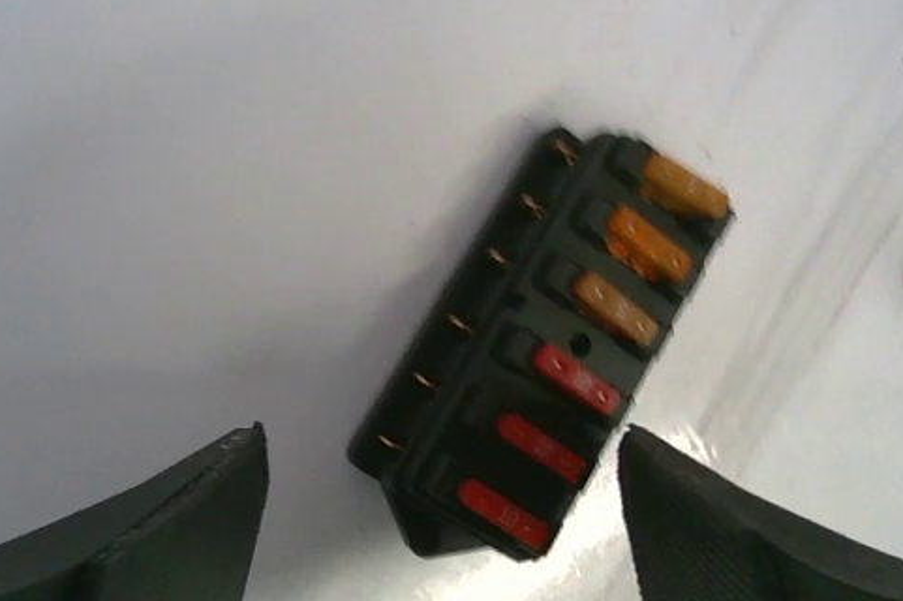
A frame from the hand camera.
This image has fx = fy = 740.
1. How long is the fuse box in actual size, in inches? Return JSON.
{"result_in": 4.1}
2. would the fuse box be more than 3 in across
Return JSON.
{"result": false}
